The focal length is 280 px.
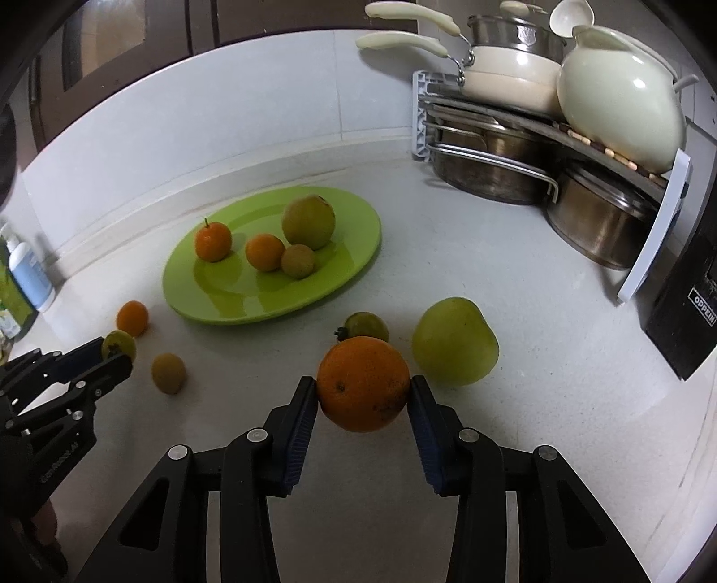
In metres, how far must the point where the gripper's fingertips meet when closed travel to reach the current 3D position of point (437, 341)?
0.042

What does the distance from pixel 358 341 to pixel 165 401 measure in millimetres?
151

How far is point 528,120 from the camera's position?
0.655ft

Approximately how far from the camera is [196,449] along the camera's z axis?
0.129m

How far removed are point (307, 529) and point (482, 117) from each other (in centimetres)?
40.2

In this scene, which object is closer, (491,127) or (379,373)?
(379,373)

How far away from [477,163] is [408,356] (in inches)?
10.72

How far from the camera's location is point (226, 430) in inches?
5.48

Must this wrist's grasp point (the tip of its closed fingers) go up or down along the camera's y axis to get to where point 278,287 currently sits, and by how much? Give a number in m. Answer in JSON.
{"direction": "up", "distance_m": 0.053}

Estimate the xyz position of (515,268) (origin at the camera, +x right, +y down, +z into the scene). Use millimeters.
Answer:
(141, -36, 226)

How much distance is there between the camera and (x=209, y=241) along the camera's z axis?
226 millimetres

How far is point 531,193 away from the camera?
0.301 metres

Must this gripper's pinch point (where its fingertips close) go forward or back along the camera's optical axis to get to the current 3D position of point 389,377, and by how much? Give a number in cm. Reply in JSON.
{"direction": "back", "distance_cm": 2.4}

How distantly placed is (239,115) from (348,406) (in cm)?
41.0

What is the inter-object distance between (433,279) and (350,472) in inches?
6.22

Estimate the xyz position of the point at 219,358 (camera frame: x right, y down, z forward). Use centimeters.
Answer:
(-10.2, 3.5, 17.5)

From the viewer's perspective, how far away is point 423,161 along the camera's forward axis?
43.0 cm

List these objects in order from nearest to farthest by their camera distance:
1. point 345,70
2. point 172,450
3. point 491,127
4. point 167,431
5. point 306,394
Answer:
point 172,450 → point 306,394 → point 167,431 → point 491,127 → point 345,70

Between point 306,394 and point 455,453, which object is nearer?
point 455,453

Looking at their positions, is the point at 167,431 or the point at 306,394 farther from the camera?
the point at 167,431

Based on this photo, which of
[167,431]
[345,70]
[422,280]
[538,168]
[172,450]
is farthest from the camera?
[345,70]

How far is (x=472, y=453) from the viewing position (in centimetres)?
6.8

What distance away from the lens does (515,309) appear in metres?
0.193

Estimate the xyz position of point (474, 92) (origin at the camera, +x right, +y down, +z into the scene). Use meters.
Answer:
(0.145, -0.280, 0.255)

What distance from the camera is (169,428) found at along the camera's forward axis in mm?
136

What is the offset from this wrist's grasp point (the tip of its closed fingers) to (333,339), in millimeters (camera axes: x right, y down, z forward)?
(-21, -16, 54)

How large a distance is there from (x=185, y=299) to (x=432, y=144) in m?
0.302
